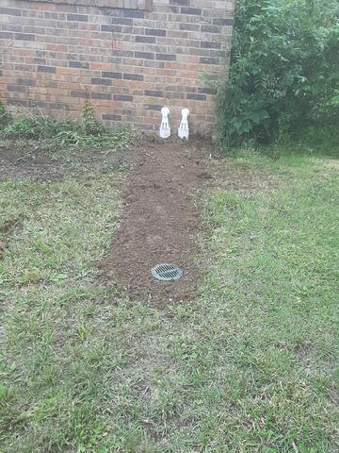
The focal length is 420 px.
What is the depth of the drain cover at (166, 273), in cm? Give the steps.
Opposite edges: (150, 271), (182, 271)
Physical span ≈ 20.3 cm
Span in pixels = 182 - 150 = 32 px
Depth = focal length · physical span / span in pixels = 420 · 20.3 / 32 = 266.4 cm
